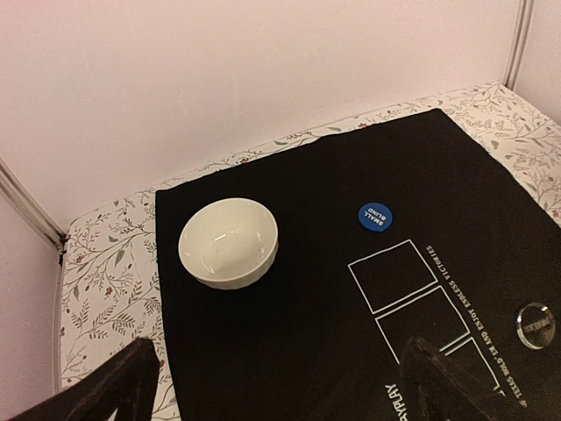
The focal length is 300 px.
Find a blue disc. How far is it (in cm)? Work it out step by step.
Location: (374, 217)
Edges: (358, 217), (392, 217)
Apparent size = 392 - 358 = 34 px
Real size ≈ 4.8 cm
Distance = focal length * real size / apparent size = 300 * 4.8 / 34 = 42.4 cm
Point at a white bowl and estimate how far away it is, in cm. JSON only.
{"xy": [229, 241], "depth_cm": 38.2}
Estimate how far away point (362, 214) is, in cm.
40.8
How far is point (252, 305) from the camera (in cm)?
34.5
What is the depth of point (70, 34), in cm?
29.5
